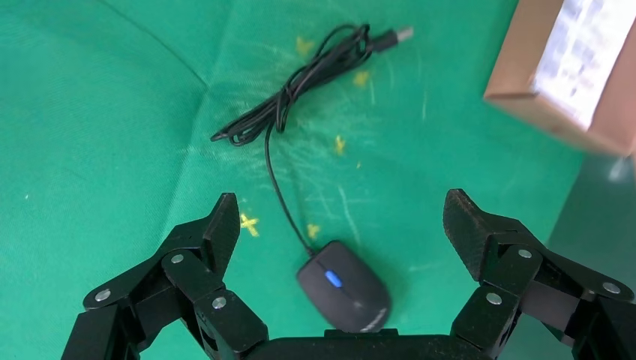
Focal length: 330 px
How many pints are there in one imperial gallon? Eight pints.
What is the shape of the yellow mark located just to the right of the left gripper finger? The yellow mark is shaped like a cross.
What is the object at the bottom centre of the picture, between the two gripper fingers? The object is a computer mouse.
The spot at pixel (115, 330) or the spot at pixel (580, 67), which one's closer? In the depth comparison of the spot at pixel (580, 67) and the spot at pixel (115, 330), the closer one is the spot at pixel (115, 330).
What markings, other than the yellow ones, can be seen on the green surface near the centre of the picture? The green surface bears pale, scratch-like streaks.
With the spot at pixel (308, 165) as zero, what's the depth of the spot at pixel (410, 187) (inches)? Taking the spot at pixel (308, 165) as the reference, the spot at pixel (410, 187) is farther away by 1.7 in.
